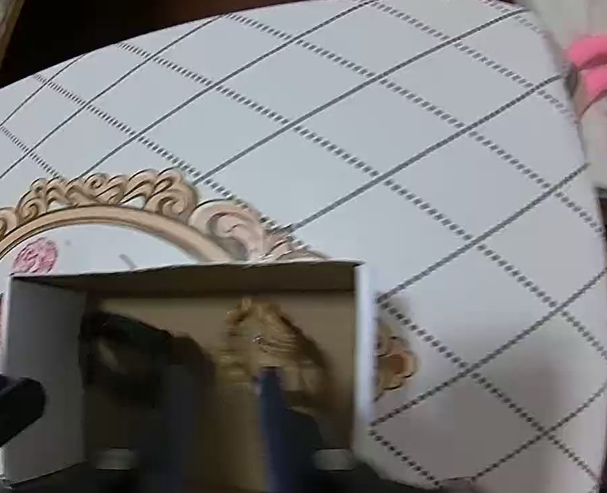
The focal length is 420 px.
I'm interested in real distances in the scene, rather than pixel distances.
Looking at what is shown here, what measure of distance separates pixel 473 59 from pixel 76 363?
31.6 centimetres

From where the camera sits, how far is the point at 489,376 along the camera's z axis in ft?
0.65

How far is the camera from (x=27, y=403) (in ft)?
0.42

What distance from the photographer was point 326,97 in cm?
24.5

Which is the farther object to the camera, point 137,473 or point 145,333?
point 145,333

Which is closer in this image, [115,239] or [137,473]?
[137,473]

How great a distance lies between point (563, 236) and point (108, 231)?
279 millimetres

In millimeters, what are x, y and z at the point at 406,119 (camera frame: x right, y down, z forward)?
(63, -74, 235)

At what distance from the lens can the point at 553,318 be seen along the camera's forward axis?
0.20m

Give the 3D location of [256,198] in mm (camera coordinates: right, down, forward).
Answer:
(-27, -27, 238)

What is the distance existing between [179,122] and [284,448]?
224 millimetres

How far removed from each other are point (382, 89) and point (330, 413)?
188mm

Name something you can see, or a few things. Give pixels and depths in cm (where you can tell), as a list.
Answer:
- tan wooden bead bracelet (266, 348)
- black wristband (138, 355): 21.5 cm
- open cardboard box (43, 355): 19.3 cm

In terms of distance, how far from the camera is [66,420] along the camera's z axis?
20.4cm

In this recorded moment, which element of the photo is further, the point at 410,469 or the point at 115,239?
the point at 115,239

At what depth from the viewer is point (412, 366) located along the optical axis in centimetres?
20.7

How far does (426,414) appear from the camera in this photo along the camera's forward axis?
200 mm

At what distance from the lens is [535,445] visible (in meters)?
0.19
